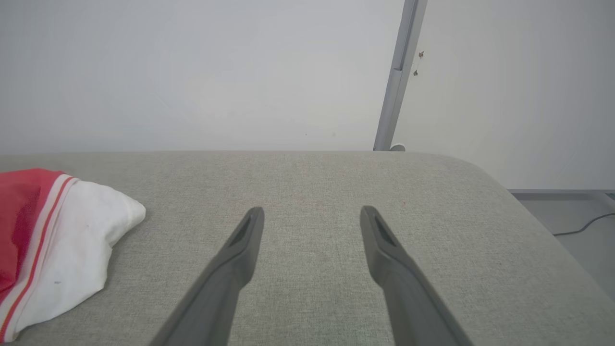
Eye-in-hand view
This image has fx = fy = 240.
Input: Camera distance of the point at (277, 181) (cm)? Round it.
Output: 32 cm.
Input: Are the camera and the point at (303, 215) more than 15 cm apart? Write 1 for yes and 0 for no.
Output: 1
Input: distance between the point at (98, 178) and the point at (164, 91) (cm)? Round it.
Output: 25 cm or so.
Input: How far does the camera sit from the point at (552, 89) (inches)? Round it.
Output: 23 in or so.
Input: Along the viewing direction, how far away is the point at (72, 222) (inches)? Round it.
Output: The camera is 8 in from the point at (72, 222).
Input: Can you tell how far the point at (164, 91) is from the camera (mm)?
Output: It's roughly 493 mm from the lens.
